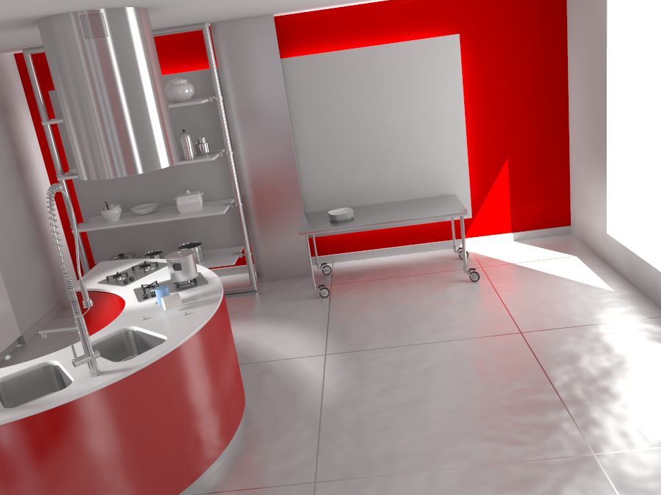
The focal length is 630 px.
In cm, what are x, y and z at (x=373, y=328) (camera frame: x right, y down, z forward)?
(36, 67, 516)

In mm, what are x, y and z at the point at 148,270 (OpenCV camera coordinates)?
(-1314, 166, 4541)

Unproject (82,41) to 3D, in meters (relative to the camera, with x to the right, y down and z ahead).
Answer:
(-1.40, -1.17, 3.59)

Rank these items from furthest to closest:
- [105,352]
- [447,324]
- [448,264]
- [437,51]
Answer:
[448,264], [437,51], [447,324], [105,352]

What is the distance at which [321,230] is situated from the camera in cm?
571

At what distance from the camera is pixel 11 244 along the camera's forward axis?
19.4ft

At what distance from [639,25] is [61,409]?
5124 millimetres

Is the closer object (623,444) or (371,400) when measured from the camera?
(623,444)

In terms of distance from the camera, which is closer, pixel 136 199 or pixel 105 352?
pixel 105 352

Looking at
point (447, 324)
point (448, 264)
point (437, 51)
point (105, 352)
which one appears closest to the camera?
point (105, 352)

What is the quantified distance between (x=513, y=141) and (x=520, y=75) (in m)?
0.66

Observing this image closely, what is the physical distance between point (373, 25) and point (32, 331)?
4.43 m

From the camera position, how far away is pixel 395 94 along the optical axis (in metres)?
6.07

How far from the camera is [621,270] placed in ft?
17.9

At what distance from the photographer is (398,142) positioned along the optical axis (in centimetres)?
621

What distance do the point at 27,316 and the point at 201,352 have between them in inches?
133

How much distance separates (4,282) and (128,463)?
3.37 meters

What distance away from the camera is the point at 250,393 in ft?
14.5

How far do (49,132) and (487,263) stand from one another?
441 centimetres

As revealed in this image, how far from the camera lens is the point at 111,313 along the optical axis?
4332mm

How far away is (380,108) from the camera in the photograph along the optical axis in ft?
20.1

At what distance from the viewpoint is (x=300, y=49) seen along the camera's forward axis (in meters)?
6.26

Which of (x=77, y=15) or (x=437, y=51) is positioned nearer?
(x=77, y=15)
